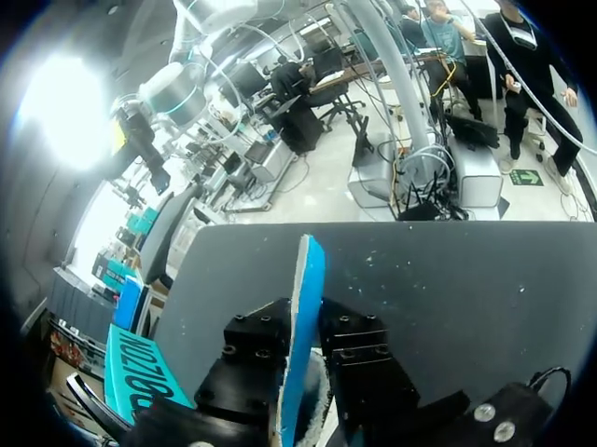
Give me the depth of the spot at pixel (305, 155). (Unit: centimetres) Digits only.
207.4

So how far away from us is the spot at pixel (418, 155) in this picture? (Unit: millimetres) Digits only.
692

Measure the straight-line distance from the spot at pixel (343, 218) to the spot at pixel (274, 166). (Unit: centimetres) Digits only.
100.3

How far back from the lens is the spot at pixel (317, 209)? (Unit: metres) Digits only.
1.452

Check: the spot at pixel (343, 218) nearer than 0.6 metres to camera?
no

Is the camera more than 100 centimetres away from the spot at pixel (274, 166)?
yes

